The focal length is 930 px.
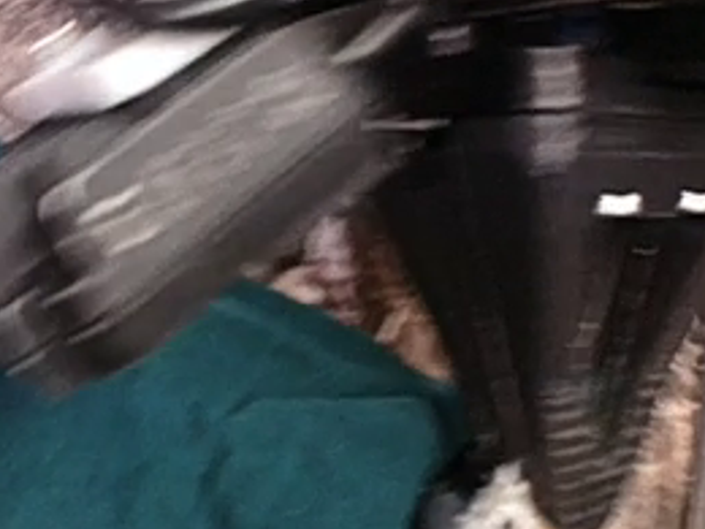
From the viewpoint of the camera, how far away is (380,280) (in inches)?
8.11

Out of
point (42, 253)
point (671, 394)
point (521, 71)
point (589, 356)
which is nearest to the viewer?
point (42, 253)

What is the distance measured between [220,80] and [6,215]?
2.7 centimetres

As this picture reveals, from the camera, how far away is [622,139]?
0.131 metres

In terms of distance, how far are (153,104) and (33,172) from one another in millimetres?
15

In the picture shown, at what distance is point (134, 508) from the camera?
0.154 metres

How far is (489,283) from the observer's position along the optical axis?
13.8cm

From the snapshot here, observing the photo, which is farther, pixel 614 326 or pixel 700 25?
pixel 614 326

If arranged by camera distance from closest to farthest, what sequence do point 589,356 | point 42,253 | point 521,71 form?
point 42,253, point 521,71, point 589,356

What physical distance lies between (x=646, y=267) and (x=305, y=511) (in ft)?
0.232

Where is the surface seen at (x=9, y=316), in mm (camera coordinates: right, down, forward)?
(-35, 5, 90)

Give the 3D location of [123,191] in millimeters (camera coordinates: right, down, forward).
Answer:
(-23, -7, 93)

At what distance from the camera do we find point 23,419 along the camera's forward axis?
0.510 feet

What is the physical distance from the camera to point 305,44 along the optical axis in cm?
10.5

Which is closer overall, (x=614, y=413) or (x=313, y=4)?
(x=313, y=4)

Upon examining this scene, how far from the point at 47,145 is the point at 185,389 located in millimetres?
78

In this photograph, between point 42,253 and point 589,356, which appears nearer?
point 42,253

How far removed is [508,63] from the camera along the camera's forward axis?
0.120m

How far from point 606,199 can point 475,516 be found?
0.059 metres

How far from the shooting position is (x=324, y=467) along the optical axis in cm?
15.8

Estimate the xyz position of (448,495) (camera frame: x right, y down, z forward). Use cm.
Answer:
(1.7, 4.0, 16.0)

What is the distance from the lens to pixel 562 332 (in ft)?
0.456

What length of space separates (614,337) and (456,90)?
5.3 cm
